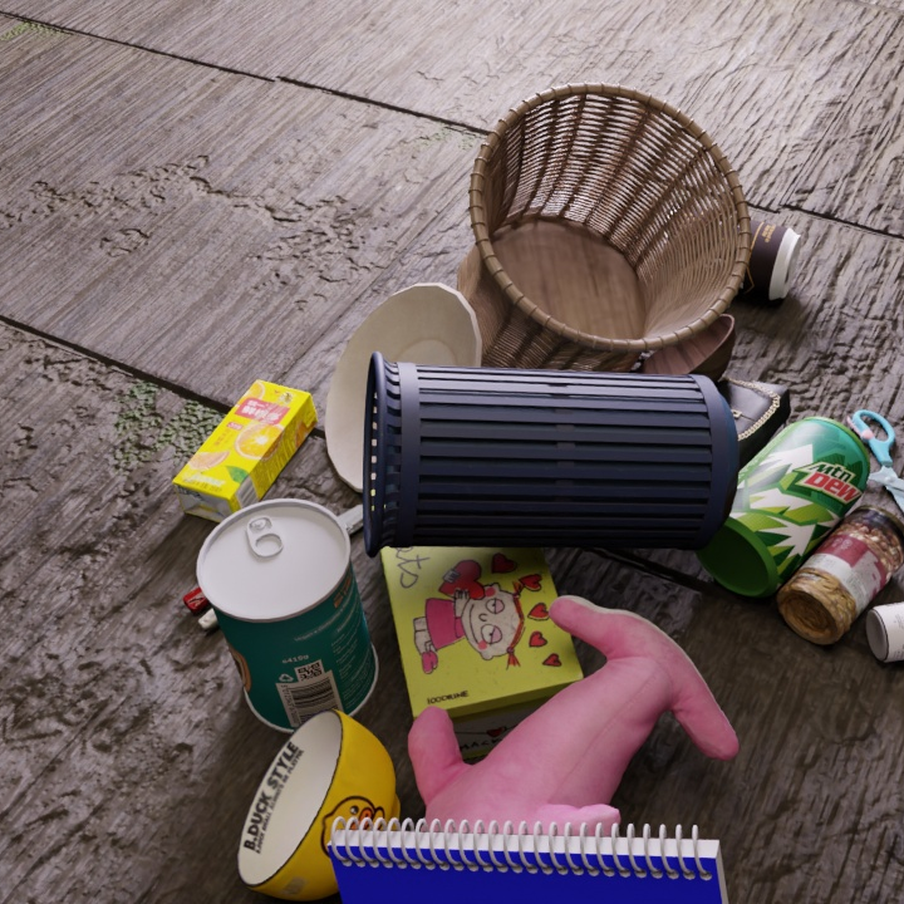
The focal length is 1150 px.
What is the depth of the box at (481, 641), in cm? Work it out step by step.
Endpoints: (476, 548), (476, 761)
True span ≈ 15.8 cm
Span in pixels = 761 - 548 = 213 px
Distance from the camera = focal length * true span / span in pixels = 1150 * 15.8 / 213 = 85.3 cm
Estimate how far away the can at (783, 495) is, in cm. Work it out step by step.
Endpoints: (850, 429), (714, 580)
True span ≈ 16.0 cm
Span in pixels = sqrt((850 - 714)^2 + (580 - 429)^2) = 203 px
Distance from the camera = focal length * true span / span in pixels = 1150 * 16.0 / 203 = 90.6 cm
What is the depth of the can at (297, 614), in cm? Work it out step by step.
Endpoints: (257, 502), (321, 712)
True span ≈ 15.3 cm
Span in pixels = sqrt((321 - 257)^2 + (712 - 502)^2) = 220 px
Distance from the camera = focal length * true span / span in pixels = 1150 * 15.3 / 220 = 80.0 cm
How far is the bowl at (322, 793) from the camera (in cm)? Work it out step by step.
Endpoints: (376, 736), (252, 890)
True span ≈ 12.5 cm
Span in pixels = sqrt((376 - 252)^2 + (890 - 736)^2) = 198 px
Distance from the camera = focal length * true span / span in pixels = 1150 * 12.5 / 198 = 72.6 cm
